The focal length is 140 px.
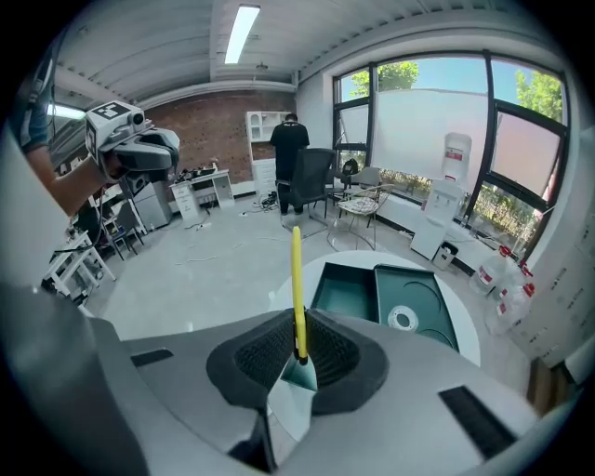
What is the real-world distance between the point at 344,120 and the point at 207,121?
3.530 meters

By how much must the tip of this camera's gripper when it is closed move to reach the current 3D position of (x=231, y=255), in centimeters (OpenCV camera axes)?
(-87.7, 16.7, 167.6)

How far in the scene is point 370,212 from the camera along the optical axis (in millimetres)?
1392

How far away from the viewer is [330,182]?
280.6cm

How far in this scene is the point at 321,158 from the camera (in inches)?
60.54

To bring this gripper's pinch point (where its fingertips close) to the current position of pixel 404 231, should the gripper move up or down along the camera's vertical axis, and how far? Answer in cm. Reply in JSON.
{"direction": "up", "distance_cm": 16.6}

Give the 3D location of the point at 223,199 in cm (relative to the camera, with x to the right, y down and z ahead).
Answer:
(-193.1, -103.1, 334.8)

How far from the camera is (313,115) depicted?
307.4cm

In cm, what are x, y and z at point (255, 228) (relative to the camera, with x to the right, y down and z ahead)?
(-73.6, -18.4, 237.2)

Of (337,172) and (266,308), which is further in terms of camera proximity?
(337,172)

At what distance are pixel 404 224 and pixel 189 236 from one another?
3.786 metres

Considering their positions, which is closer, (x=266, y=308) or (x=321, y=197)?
(x=266, y=308)

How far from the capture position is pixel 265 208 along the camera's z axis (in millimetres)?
3078

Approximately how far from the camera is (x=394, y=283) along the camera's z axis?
0.857ft

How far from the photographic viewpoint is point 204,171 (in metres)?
2.731

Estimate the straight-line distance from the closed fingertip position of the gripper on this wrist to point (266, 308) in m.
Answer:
1.229

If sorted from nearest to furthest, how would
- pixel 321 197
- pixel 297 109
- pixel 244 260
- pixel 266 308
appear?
pixel 266 308, pixel 244 260, pixel 321 197, pixel 297 109

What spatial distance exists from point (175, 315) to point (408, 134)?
411.5 centimetres

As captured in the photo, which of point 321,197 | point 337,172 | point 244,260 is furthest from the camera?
point 337,172

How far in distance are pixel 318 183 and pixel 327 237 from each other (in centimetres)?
78.2

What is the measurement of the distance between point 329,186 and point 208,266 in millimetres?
2666

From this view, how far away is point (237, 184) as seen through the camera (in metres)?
3.861

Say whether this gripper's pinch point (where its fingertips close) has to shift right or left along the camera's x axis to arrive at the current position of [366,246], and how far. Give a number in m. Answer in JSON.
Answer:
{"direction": "right", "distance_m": 0.954}

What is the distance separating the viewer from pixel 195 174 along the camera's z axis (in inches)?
104.84

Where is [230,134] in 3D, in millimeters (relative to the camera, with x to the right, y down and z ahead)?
(-1857, -2881, 3120)

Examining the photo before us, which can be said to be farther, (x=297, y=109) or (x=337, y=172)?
(x=297, y=109)

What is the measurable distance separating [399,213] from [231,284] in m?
2.612
